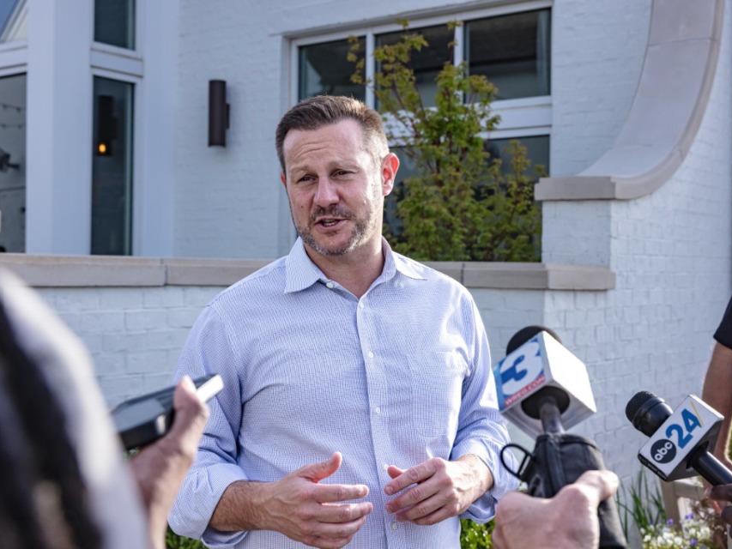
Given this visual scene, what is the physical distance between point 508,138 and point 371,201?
18.4 ft

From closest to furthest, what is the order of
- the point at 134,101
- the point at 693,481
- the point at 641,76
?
the point at 693,481, the point at 641,76, the point at 134,101

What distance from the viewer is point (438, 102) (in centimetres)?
690

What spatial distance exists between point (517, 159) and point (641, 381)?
2151 millimetres

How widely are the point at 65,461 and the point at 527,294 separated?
4.49m

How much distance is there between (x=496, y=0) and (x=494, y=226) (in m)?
2.25

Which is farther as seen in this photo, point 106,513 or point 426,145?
point 426,145

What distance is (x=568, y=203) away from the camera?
5481 mm

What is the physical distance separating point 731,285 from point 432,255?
2523 mm

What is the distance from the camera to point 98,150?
9.13 m

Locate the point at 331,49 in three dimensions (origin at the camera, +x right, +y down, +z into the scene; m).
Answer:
(-0.34, -2.25, 9.00)

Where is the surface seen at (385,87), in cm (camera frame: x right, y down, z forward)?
(17, -165, 792)

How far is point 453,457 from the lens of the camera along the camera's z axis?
2422 millimetres

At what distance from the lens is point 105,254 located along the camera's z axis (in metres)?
9.22

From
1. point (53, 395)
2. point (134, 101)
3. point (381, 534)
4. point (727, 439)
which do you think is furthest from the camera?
point (134, 101)

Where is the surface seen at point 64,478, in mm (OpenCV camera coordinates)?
(-174, 118, 523)

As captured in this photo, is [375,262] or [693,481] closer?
[375,262]

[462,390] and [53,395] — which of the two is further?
[462,390]

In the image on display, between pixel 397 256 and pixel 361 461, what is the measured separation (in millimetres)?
652

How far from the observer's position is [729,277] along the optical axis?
23.1 ft

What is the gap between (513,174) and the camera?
24.0 ft

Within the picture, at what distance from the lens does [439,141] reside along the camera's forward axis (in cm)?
697

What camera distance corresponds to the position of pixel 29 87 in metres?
8.78
